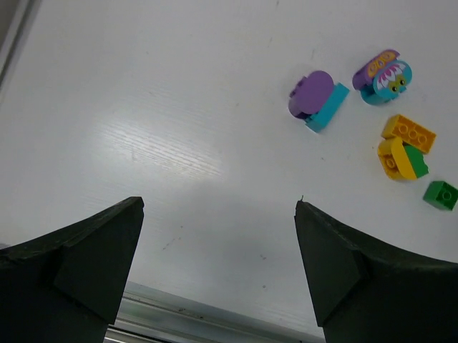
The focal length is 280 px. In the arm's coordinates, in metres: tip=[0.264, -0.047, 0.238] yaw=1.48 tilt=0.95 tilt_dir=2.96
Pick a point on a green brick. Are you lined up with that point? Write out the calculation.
Green brick: pixel (441, 194)
Where the gripper would land if lowered straight down: (203, 196)
Error right in the image ~ 0.333 m
Error up in the image ~ 0.004 m
Image right, in the arm's axes = (cos(yaw), sin(yaw)) = (cos(1.48), sin(1.48)) = (0.091, 0.996)
Image up, in the arm's axes = (-sin(yaw), cos(yaw)) = (-0.996, 0.091)
Move = error right * image right + error up * image up = 0.333 * (0.091, 0.996) + 0.004 * (-0.996, 0.091) = (0.026, 0.332) m
Target = tip + move = (0.264, -0.047) + (0.026, 0.332) = (0.290, 0.285) m
Distance to move = sqrt(0.026**2 + 0.332**2) = 0.333 m
Lined up (within 0.02 m)? 0.333 >= 0.02, so no
